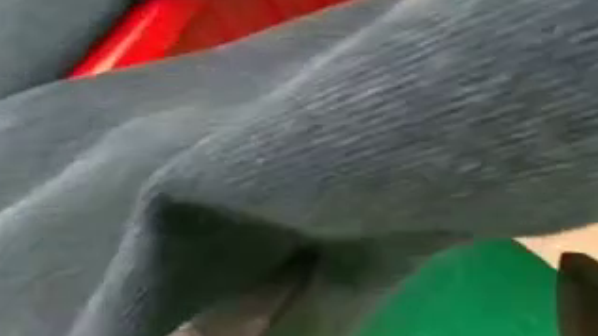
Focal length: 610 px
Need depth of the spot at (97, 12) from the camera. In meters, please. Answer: 0.223 meters.
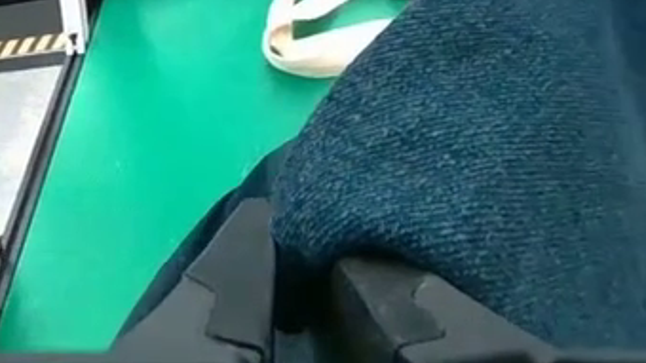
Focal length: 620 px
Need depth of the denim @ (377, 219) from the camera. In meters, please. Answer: 0.086 meters.
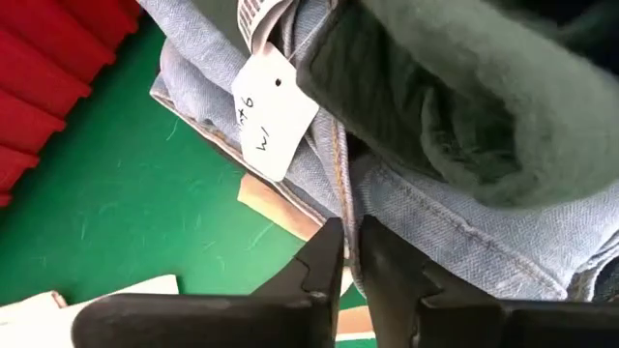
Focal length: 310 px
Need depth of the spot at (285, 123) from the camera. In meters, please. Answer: 0.113 meters.
